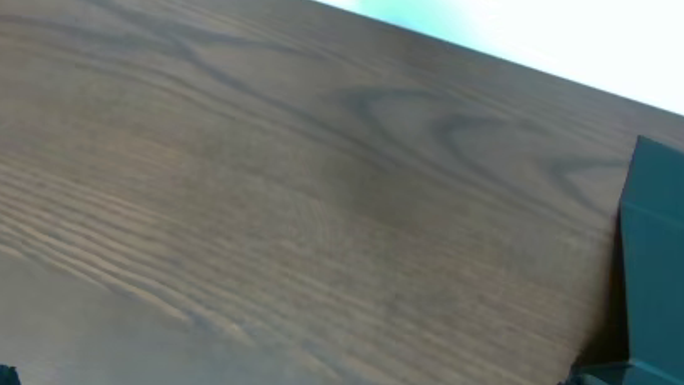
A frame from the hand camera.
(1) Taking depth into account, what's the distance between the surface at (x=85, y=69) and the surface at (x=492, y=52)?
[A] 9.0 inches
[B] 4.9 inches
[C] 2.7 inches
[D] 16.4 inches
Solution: D
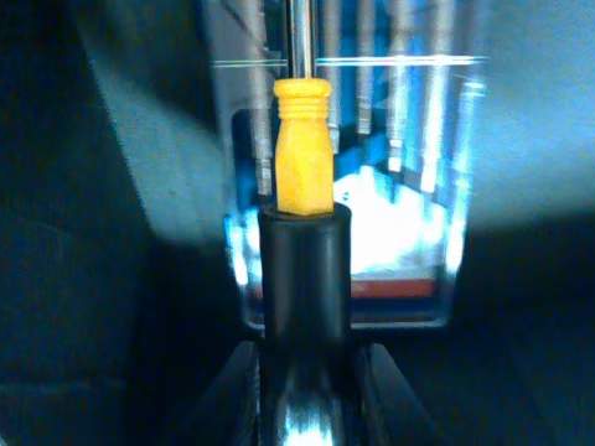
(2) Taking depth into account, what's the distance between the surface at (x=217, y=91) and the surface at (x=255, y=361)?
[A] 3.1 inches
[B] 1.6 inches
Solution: A
